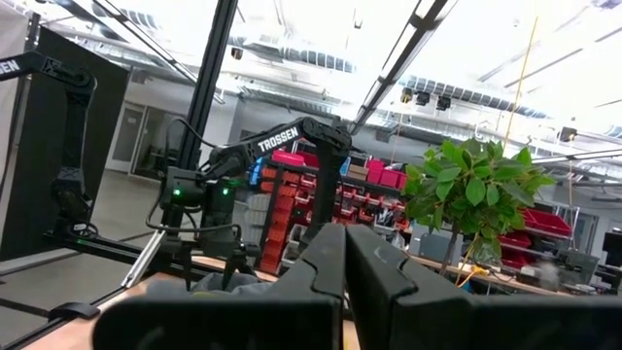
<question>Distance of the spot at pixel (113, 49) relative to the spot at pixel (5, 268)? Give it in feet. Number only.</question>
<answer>12.0</answer>
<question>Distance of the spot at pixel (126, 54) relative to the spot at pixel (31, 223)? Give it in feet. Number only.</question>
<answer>10.9</answer>
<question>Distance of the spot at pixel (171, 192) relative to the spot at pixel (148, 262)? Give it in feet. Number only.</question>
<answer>0.9</answer>
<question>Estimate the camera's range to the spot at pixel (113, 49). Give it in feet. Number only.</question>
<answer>15.5</answer>
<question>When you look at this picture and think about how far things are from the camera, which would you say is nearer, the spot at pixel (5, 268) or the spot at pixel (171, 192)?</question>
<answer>spot at pixel (171, 192)</answer>
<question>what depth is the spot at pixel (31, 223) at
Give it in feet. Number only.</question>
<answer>7.9</answer>
